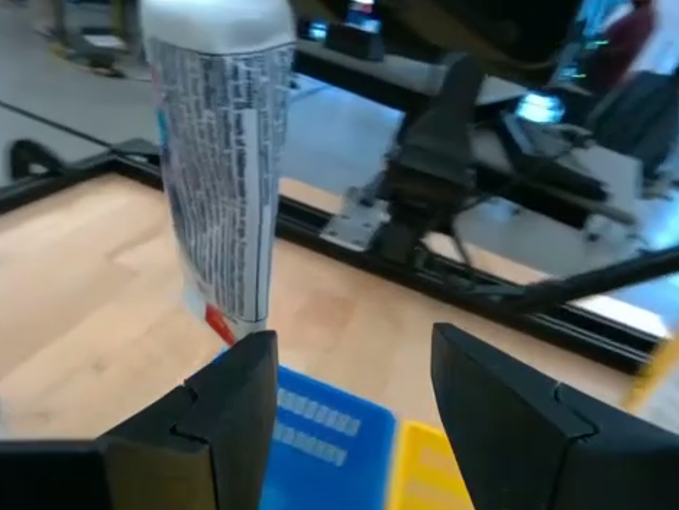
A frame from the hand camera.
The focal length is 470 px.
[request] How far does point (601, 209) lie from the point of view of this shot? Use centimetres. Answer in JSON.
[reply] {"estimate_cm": 82.4}
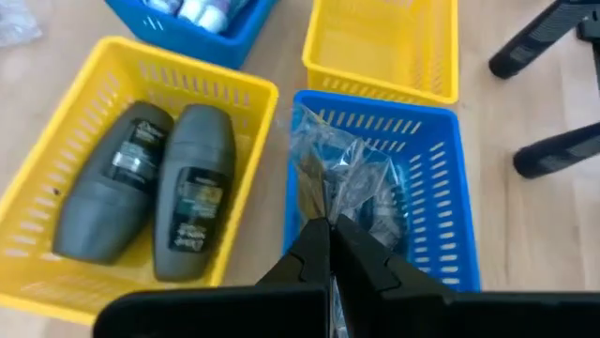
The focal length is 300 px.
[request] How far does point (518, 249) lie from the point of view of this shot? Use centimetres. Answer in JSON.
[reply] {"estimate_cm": 24.5}
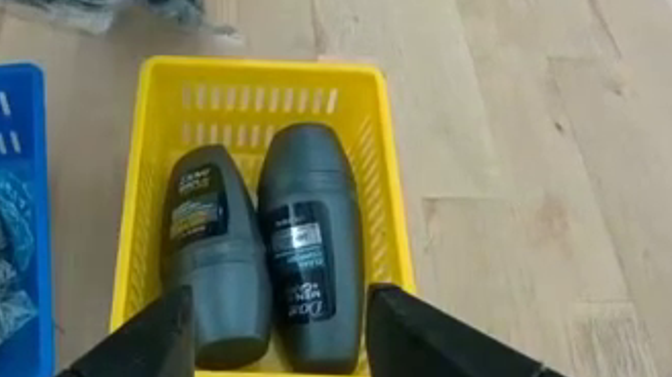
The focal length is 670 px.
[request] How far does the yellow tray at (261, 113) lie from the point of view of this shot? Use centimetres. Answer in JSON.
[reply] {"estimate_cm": 32.6}
